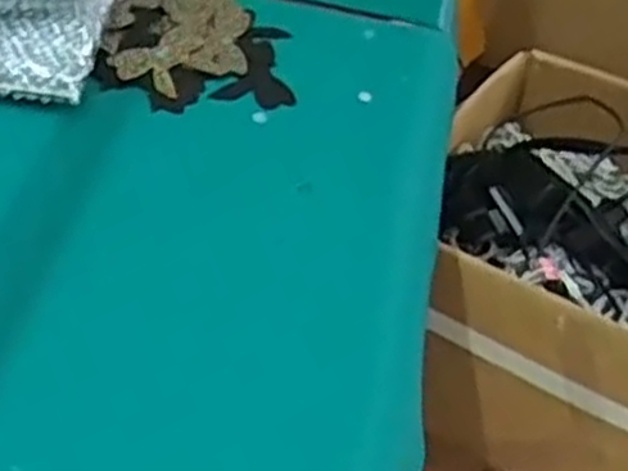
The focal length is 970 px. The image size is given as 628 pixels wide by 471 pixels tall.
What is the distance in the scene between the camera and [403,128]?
0.87 meters

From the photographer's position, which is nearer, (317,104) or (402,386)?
(402,386)

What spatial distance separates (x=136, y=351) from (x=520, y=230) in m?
0.52

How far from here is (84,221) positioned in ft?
2.37

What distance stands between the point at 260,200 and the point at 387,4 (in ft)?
1.22

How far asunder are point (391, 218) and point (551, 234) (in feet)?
0.91

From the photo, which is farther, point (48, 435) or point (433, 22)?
point (433, 22)

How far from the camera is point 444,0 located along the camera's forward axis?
3.385ft

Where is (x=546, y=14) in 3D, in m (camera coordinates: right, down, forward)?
(0.381, -0.364, 1.646)

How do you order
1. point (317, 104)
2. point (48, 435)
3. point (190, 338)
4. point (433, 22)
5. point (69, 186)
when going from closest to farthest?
point (48, 435) < point (190, 338) < point (69, 186) < point (317, 104) < point (433, 22)

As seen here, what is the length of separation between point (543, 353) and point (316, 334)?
11.27 inches

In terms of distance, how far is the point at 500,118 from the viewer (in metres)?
1.22

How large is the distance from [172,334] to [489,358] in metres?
0.35

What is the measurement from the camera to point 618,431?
864mm

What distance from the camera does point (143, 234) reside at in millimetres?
726

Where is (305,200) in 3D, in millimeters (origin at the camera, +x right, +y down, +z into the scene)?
(-7, -28, 778)

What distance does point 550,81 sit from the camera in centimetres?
117.5

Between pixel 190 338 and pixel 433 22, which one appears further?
pixel 433 22

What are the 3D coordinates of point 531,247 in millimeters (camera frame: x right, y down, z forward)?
(223, 12, 1031)

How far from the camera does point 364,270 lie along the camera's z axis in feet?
2.43

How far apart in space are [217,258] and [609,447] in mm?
397

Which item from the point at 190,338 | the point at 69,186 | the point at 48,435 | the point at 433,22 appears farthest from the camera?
the point at 433,22

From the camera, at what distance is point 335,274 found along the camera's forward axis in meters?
0.73
